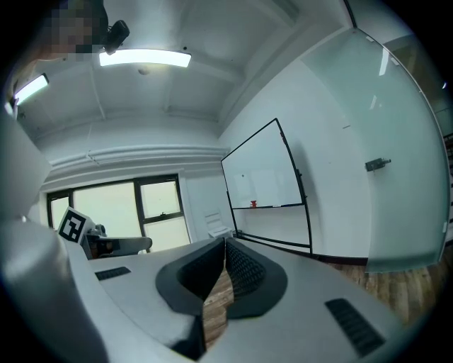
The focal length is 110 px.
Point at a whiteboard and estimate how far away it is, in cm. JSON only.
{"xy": [258, 170], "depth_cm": 129.3}
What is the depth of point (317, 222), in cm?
97.7
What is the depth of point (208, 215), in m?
2.250
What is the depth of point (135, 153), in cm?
139.2
